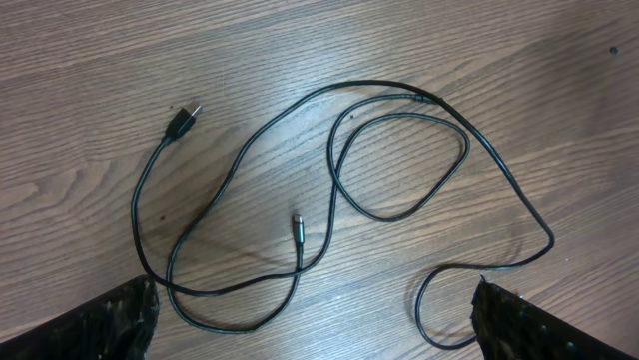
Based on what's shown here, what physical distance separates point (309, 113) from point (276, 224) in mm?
117

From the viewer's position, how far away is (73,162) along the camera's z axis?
0.296 meters

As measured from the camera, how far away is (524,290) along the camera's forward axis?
1.277ft

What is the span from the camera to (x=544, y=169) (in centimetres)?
37.7

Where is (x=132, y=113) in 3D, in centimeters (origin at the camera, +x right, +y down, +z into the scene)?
(-17.5, -6.2, 30.0)

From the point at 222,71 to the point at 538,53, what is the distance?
1.131 feet

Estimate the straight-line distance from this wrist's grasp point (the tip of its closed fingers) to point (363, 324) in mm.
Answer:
296

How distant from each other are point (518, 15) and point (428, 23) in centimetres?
10.7

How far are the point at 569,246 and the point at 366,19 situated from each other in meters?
0.361

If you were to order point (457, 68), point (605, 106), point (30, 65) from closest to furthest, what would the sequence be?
point (30, 65) < point (457, 68) < point (605, 106)

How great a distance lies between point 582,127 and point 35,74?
22.44 inches

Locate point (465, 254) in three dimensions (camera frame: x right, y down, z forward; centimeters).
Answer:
(16.6, 8.5, 37.1)

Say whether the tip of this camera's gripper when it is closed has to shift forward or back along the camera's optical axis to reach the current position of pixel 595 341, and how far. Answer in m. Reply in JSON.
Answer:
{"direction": "back", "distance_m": 0.033}

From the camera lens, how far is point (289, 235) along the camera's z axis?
0.335 m

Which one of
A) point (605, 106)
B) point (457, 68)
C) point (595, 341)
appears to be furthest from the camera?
point (605, 106)

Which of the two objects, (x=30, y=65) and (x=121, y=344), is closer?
(x=121, y=344)

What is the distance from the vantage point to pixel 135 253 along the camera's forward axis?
312 mm

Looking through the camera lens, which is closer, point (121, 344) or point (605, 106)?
point (121, 344)

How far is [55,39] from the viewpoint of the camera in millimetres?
284

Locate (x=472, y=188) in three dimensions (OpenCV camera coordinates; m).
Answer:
(0.171, 0.009, 0.364)

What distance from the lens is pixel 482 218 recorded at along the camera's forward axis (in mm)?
370

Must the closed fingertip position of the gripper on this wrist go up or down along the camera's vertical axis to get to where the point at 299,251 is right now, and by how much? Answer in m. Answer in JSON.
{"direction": "down", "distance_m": 0.039}

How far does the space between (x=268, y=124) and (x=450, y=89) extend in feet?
0.651

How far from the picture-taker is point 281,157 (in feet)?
1.069

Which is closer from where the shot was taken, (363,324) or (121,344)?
(121,344)

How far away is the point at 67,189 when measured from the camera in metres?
0.297

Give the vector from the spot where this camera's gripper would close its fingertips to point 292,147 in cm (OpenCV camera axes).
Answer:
(-2.8, -6.7, 23.1)
